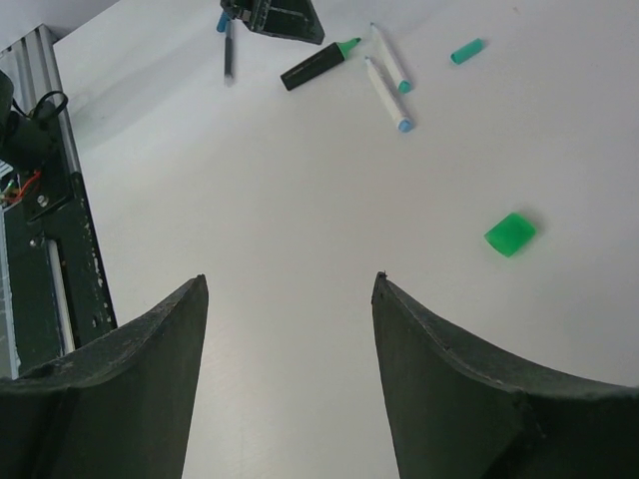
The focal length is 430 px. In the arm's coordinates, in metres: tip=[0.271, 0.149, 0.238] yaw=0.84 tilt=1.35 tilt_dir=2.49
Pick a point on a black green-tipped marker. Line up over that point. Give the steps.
Black green-tipped marker: at (333, 54)
Going straight down, the gripper lands at: (377, 375)
Error right in the image ≈ -0.018 m
Error up in the image ≈ 0.341 m
Image right, in the arm's axes = (cos(yaw), sin(yaw)) = (cos(0.84), sin(0.84)) = (0.667, 0.745)
Image up, in the arm's axes = (-sin(yaw), cos(yaw)) = (-0.745, 0.667)
Move = error right · image right + error up · image up = -0.018 · (0.667, 0.745) + 0.341 · (-0.745, 0.667) = (-0.266, 0.214) m
Target = tip + move = (0.271, 0.149) + (-0.266, 0.214) = (0.005, 0.363) m
Distance to move = √((-0.266)² + 0.214²) = 0.341 m
Lined up to begin with (within 0.02 m)? 0.341 ≥ 0.02, so no
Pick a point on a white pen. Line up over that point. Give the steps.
White pen: at (401, 120)
Going straight down, the gripper lands at: (377, 375)
Error right in the image ≈ 0.044 m
Error up in the image ≈ 0.236 m
Image right, in the arm's axes = (cos(yaw), sin(yaw)) = (cos(0.84), sin(0.84)) = (0.667, 0.745)
Image up, in the arm's axes = (-sin(yaw), cos(yaw)) = (-0.745, 0.667)
Move = error right · image right + error up · image up = 0.044 · (0.667, 0.745) + 0.236 · (-0.745, 0.667) = (-0.146, 0.190) m
Target = tip + move = (0.271, 0.149) + (-0.146, 0.190) = (0.125, 0.339) m
Distance to move = √((-0.146)² + 0.190²) = 0.240 m
Lined up to begin with (within 0.02 m)? 0.240 ≥ 0.02, so no
